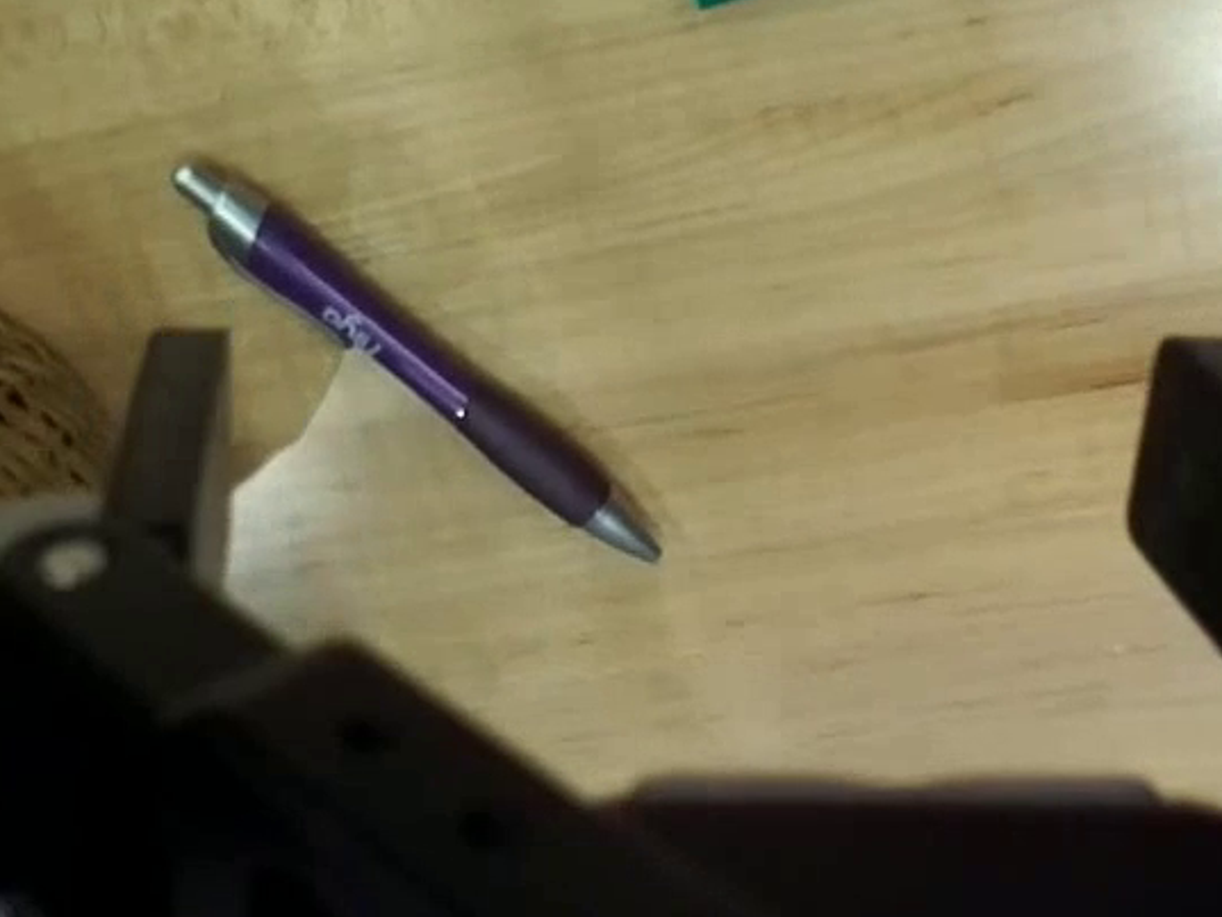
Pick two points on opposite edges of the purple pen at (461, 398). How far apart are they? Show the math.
Real size ≈ 13.7 cm
Edge pixels: (175, 169), (660, 557)
Size in the image = √((660 - 175)² + (557 - 169)²) = 621 px
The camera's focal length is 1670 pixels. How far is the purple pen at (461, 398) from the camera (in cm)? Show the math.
Depth = focal length × real size / size in the image = 1670 × 13.7 / 621 = 36.8 cm
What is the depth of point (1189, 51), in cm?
32.5
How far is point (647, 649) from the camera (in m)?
0.392
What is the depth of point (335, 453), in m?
0.382
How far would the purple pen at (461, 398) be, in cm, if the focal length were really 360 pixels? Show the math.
Depth = focal length × real size / size in the image = 360 × 13.7 / 621 = 7.9 cm
